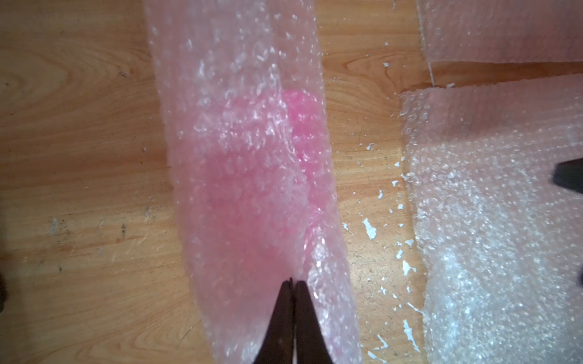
Taking 20in as the threshold, is point (329, 89) beyond it from the camera?

No.

What distance is point (468, 11) from the camera at?

It's 7.9in away.

Let me know the depth of point (61, 314).

I'd say 6.3in.

What's the length of the vector from point (524, 75) to point (83, 195)?

roughly 16.7in

Work out how far point (468, 11) is from point (152, 60).

Approximately 11.7in.

Camera distance of point (129, 51)?

Its depth is about 6.4in.

I need to know: is point (83, 195) nearer the camera than point (524, 75) is?

Yes.

